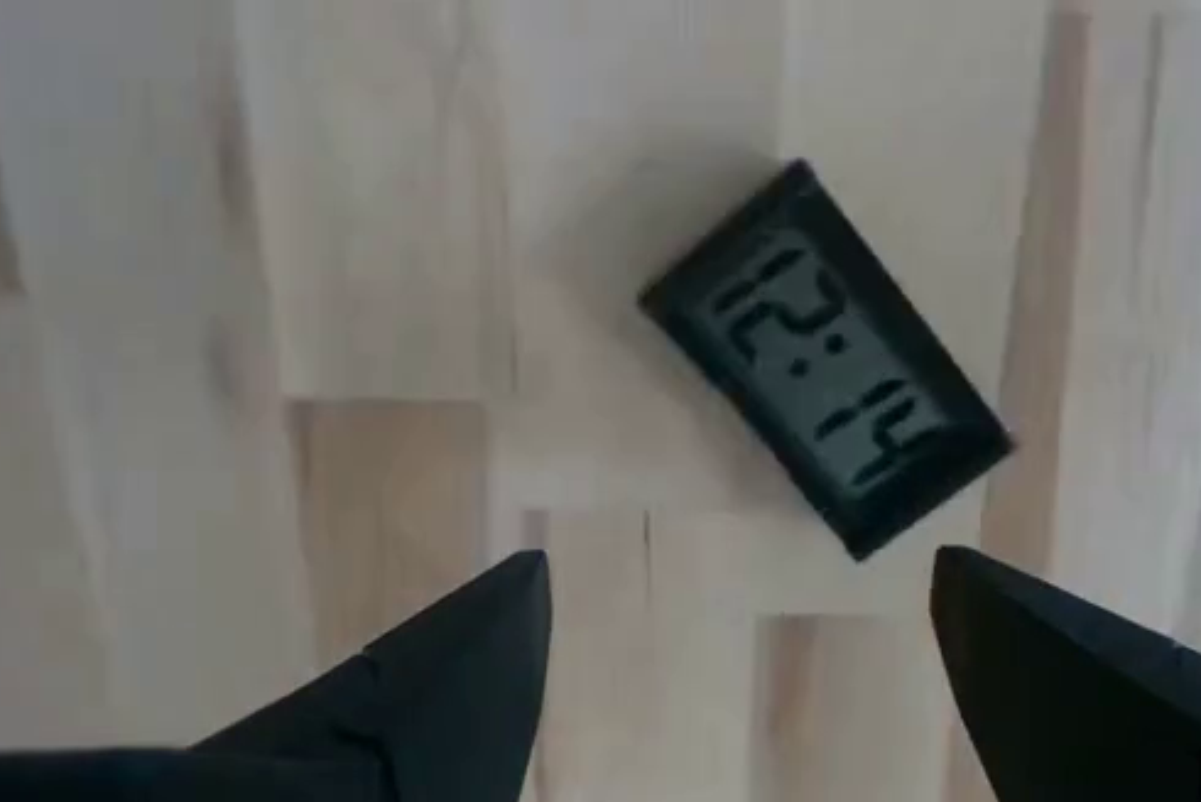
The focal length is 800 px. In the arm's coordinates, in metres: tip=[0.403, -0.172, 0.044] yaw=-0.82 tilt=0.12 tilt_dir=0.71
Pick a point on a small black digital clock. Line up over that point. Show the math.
Small black digital clock: at (783, 307)
Where the gripper would land: (738, 485)
Offset right in the image ≈ 0.006 m
Offset up in the image ≈ 0.034 m
Image right, in the arm's axes = (cos(yaw), sin(yaw)) = (cos(-0.82), sin(-0.82)) = (0.682, -0.731)
Image up, in the arm's axes = (-sin(yaw), cos(yaw)) = (0.731, 0.682)
Move = offset right * image right + offset up * image up = 0.006 * (0.682, -0.731) + 0.034 * (0.731, 0.682) = (0.029, 0.019) m
Goal = tip + move = (0.403, -0.172) + (0.029, 0.019) = (0.432, -0.153) m
Distance to move = sqrt(0.029^2 + 0.019^2) = 0.035 m
Lined up to begin with (within 0.02 m)? 0.035 >= 0.02, so no
